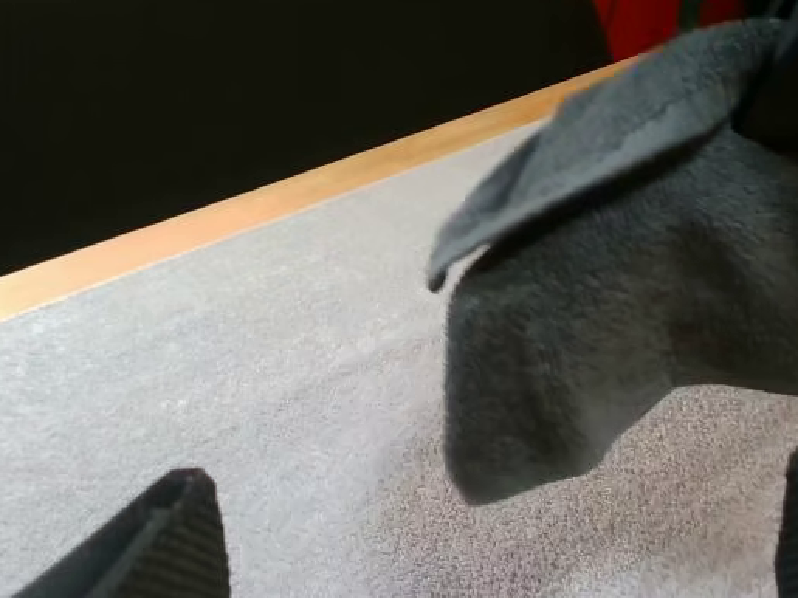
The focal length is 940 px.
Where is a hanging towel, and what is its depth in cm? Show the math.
Location: (673, 293)
Edges: (621, 74), (710, 384)
Size in pixels = √((710 − 621)² + (384 − 74)²) = 323 px
True size ≈ 10.3 cm
Depth = focal length × true size ÷ size in pixels = 940 × 10.3 ÷ 323 = 30.0 cm
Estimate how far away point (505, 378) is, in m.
0.285
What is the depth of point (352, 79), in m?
1.339
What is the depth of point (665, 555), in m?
0.433
